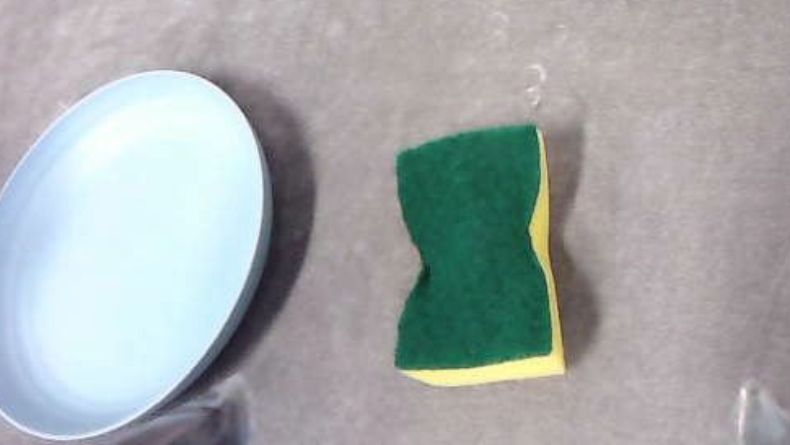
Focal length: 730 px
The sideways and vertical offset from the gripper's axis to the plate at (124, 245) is 8.0 inches left and 2.6 inches down.
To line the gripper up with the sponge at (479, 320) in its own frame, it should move 0.3 inches left and 2.0 inches down.
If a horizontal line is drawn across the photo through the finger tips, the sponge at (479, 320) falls above it.
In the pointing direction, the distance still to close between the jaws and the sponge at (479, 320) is 5.4 inches.
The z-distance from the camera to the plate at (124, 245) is 15.9 inches.
